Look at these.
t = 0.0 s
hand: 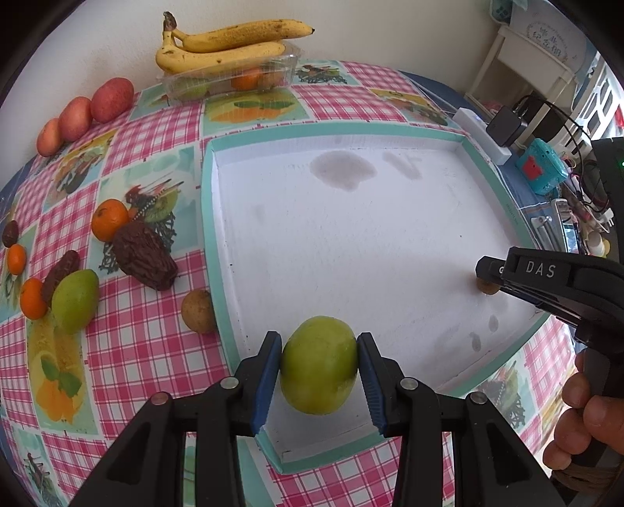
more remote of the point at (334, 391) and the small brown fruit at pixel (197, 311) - the small brown fruit at pixel (197, 311)
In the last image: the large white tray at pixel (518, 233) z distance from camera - 19 centimetres
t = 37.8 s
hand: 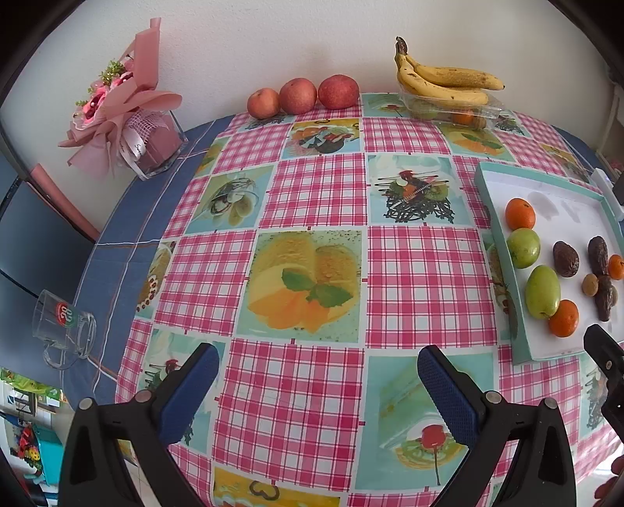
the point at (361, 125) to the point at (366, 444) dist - 41 centimetres
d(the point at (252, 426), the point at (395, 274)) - 18 centimetres
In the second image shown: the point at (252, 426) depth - 17 centimetres
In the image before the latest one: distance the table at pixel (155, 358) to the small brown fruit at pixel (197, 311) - 5 centimetres
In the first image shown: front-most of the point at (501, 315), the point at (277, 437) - the point at (277, 437)
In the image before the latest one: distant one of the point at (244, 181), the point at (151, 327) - the point at (244, 181)
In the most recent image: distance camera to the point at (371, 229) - 24 centimetres
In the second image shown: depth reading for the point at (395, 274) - 21 centimetres
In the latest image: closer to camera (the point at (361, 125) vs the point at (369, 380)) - the point at (369, 380)
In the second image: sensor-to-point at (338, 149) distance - 30 centimetres
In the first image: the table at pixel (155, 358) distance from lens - 12 centimetres
